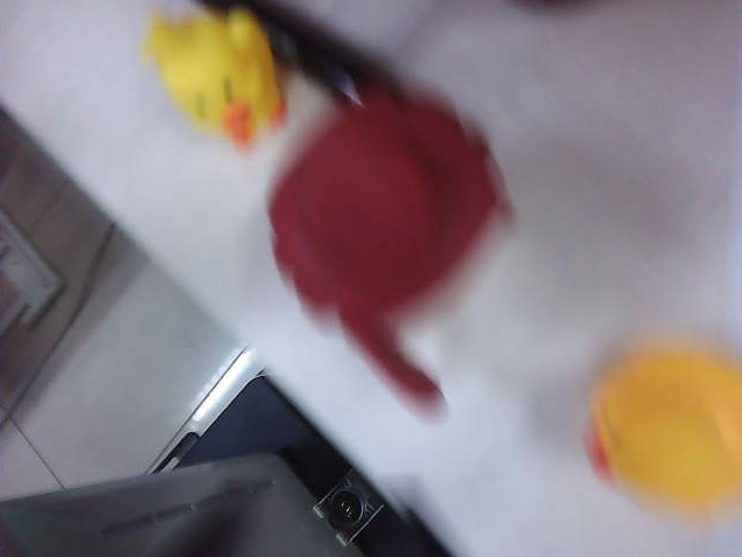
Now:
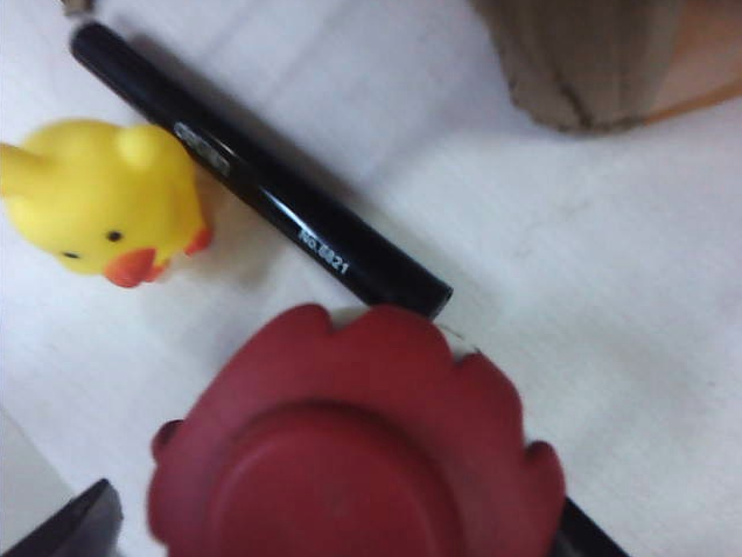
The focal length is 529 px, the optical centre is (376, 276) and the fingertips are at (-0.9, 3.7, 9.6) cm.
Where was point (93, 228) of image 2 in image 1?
[216, 82]
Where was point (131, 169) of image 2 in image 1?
[236, 48]
